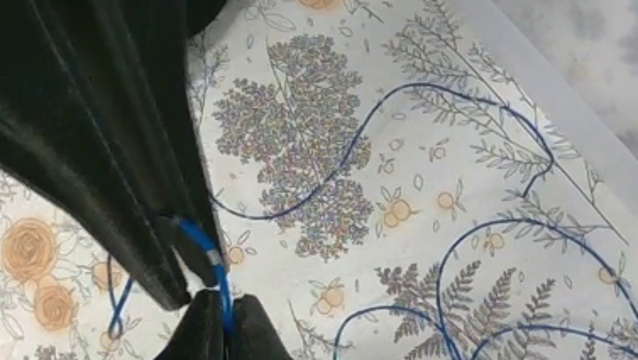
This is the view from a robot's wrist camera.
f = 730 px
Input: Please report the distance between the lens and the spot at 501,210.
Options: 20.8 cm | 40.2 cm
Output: 40.2 cm
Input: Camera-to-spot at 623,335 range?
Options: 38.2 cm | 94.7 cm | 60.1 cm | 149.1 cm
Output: 38.2 cm
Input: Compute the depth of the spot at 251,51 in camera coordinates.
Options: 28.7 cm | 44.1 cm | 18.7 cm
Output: 44.1 cm
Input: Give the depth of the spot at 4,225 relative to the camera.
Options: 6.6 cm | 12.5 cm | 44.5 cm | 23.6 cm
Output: 44.5 cm
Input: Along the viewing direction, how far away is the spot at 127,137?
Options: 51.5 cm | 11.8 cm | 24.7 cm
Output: 11.8 cm
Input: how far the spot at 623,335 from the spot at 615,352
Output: 0.9 cm
